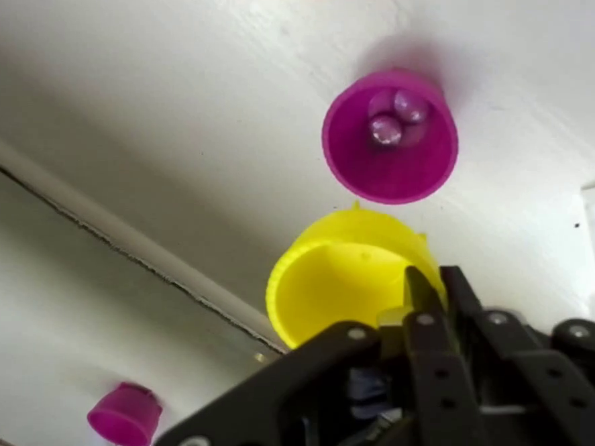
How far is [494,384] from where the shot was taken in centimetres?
10.9

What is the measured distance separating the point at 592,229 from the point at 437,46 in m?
0.119

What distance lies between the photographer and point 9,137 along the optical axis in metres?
0.315

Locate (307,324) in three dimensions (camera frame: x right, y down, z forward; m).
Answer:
(0.004, 0.037, 0.179)

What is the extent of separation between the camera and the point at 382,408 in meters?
0.123

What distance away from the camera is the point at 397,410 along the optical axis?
0.124 meters

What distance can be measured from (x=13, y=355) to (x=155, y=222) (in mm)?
258

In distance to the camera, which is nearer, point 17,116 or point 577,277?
point 577,277

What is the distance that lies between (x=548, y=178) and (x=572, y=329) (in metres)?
0.130

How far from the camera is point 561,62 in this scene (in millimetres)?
194

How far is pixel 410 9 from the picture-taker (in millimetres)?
202

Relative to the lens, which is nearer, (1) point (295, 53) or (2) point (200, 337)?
(1) point (295, 53)

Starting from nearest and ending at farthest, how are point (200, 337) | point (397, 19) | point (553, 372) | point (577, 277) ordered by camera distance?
1. point (553, 372)
2. point (397, 19)
3. point (577, 277)
4. point (200, 337)

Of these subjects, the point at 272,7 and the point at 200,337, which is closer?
the point at 272,7

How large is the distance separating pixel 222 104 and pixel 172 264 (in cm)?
12.8

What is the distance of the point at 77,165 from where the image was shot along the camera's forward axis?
31.1 cm

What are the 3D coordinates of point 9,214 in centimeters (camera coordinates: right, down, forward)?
(-18.7, -0.5, 34.5)

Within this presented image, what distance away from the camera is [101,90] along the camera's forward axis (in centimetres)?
27.5

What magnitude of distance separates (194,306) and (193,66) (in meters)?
0.169

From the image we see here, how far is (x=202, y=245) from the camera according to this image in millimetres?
320

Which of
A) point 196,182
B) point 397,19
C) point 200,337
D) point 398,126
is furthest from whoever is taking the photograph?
point 200,337

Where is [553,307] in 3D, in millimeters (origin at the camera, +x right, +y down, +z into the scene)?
(145, 48, 266)

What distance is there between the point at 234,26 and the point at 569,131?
0.519 feet
